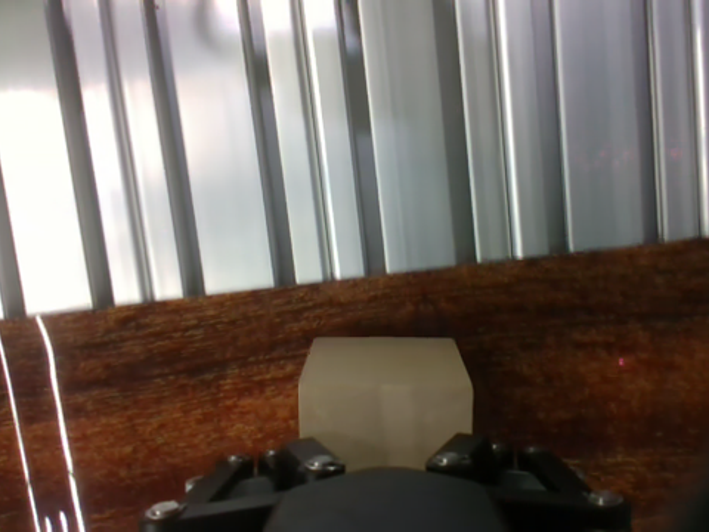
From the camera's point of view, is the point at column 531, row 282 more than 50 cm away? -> nope
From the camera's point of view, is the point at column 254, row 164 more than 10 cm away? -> yep
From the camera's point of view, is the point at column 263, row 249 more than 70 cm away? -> nope
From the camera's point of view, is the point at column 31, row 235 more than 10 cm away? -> yep
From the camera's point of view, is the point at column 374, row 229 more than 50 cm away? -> nope
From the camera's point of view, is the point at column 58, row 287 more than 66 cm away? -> nope
